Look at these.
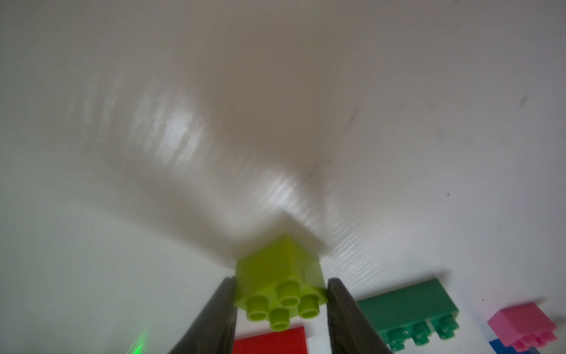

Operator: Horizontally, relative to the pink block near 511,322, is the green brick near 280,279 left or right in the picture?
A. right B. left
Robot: B
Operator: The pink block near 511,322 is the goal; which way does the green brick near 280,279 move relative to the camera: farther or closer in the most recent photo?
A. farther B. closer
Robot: A
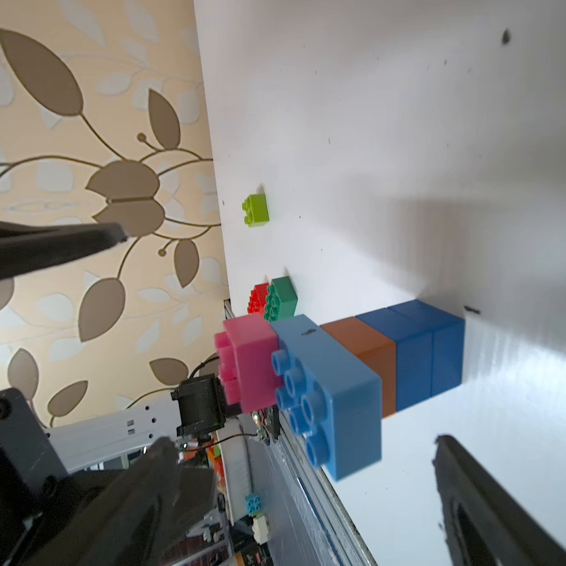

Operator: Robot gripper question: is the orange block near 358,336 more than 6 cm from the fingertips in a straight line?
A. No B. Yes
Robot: A
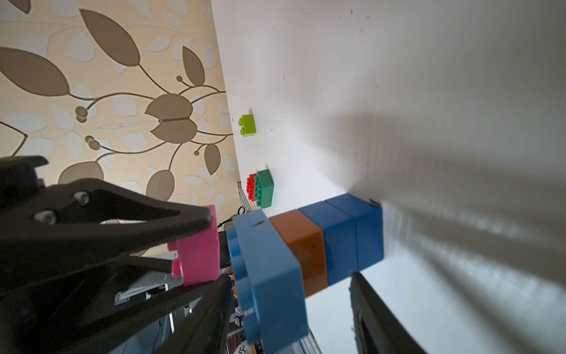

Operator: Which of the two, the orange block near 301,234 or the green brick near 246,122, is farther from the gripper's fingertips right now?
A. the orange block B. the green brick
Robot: B
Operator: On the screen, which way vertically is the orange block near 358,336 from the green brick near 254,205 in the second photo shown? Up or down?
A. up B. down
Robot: B
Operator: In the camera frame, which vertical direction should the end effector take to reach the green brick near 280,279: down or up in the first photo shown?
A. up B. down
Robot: A
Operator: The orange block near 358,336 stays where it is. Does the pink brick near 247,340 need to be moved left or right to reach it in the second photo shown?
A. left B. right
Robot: B
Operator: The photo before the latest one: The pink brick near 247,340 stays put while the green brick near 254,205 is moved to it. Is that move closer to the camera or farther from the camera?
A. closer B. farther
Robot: A
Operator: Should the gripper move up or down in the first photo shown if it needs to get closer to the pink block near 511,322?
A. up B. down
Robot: B
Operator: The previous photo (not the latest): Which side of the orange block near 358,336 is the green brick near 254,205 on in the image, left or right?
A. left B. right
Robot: A
